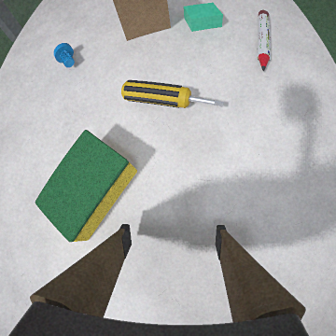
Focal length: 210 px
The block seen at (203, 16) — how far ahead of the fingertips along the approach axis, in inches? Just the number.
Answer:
4.6
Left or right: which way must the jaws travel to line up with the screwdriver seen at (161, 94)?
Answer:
left
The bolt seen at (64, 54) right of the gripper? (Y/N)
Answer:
N
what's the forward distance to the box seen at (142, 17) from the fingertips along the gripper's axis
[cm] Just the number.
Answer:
10.9
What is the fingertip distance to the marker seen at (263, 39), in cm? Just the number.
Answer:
26.3
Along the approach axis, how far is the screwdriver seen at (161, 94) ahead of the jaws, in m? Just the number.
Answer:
0.059
